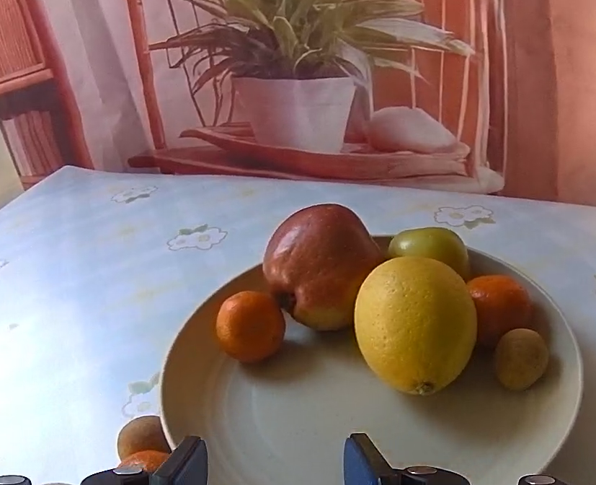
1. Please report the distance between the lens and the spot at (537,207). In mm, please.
~391 mm.
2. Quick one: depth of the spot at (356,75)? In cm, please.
~51.5 cm.
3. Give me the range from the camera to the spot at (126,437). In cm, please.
~21.6 cm.
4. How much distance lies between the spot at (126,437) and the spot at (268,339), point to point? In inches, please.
~3.4 in.
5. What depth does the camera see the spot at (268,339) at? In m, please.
~0.264 m.
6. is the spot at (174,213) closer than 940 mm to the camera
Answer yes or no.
Yes.
